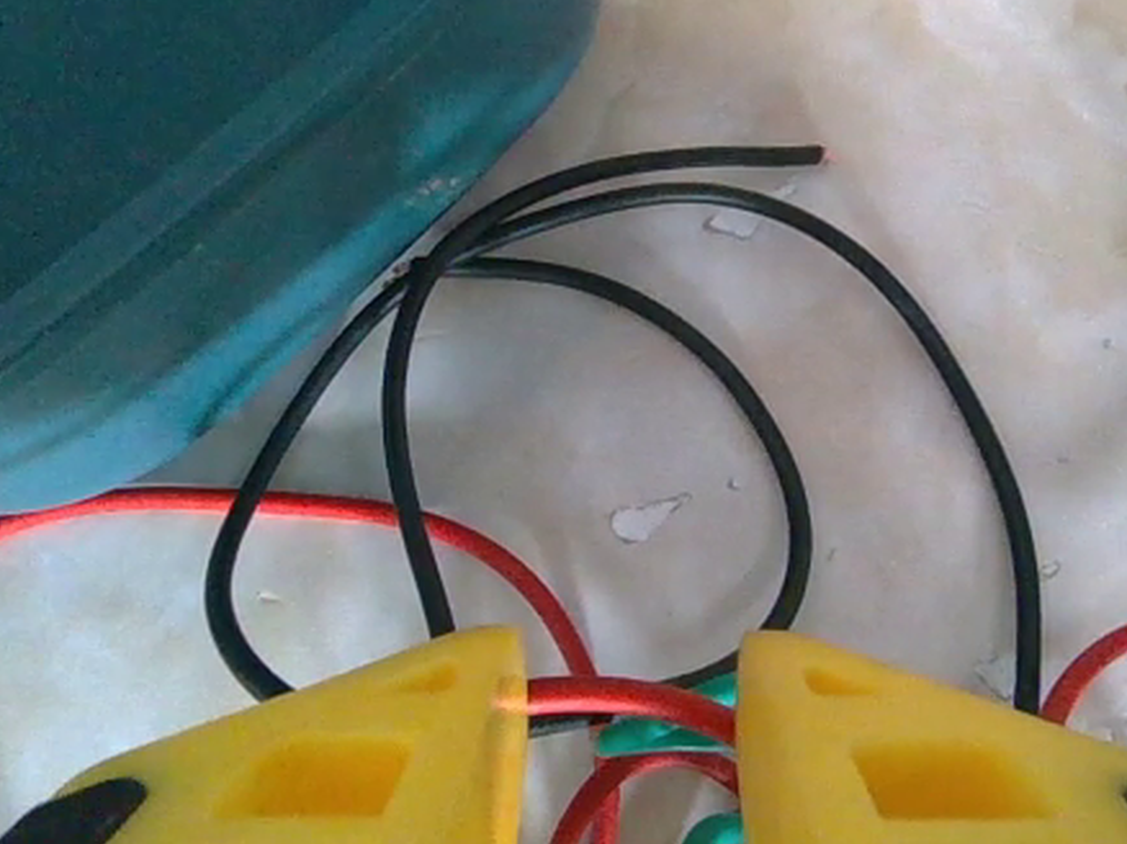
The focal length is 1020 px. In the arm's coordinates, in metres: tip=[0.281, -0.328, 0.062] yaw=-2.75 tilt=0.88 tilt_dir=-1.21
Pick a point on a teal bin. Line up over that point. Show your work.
Teal bin: at (204, 73)
Where the gripper would land: (626, 690)
Error right in the image ≈ -0.071 m
Error up in the image ≈ 0.098 m
Image right, in the arm's axes = (cos(yaw), sin(yaw)) = (cos(-2.75), sin(-2.75)) = (-0.924, -0.382)
Image up, in the arm's axes = (-sin(yaw), cos(yaw)) = (0.382, -0.924)
Move = error right × image right + error up × image up = -0.071 × (-0.924, -0.382) + 0.098 × (0.382, -0.924) = (0.103, -0.063) m
Target = tip + move = (0.281, -0.328) + (0.103, -0.063) = (0.384, -0.391) m
Length of the move = √(0.103² + (-0.063)²) = 0.121 m
Lined up already (within 0.02 m)? 0.121 ≥ 0.02, so no
